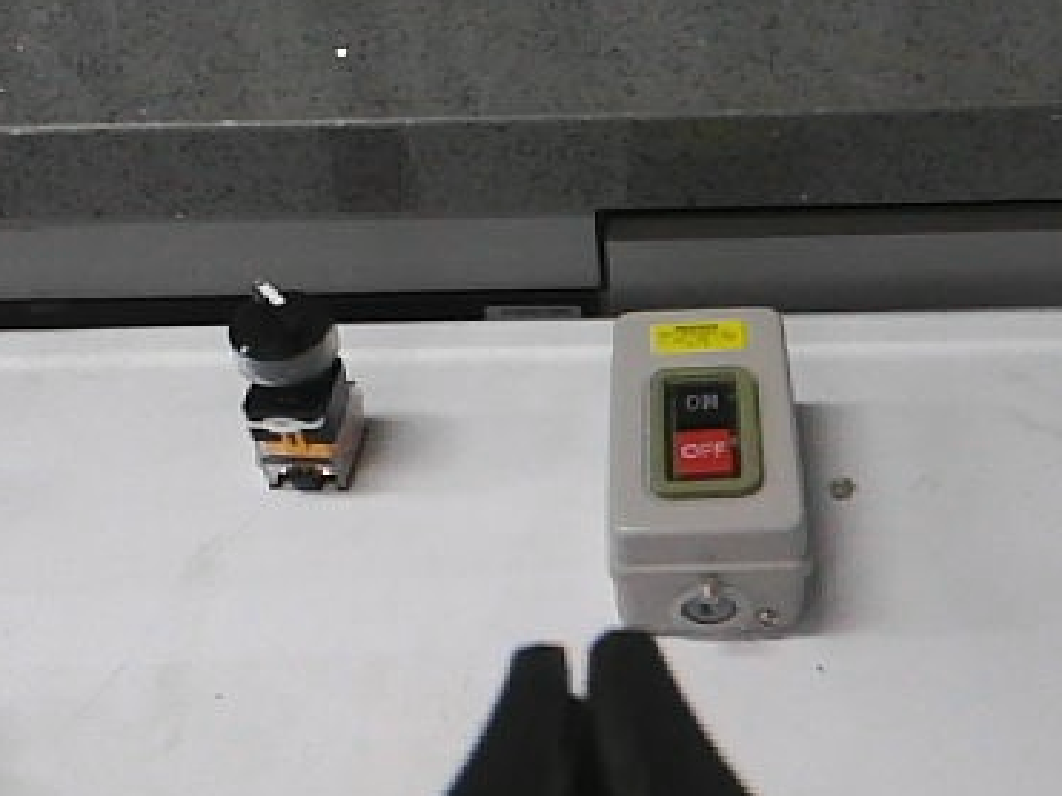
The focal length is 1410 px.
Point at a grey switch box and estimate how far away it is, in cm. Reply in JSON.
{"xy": [705, 479], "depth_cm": 40.8}
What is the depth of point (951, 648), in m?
0.421
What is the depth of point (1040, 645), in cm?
42.0
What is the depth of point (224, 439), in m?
0.511
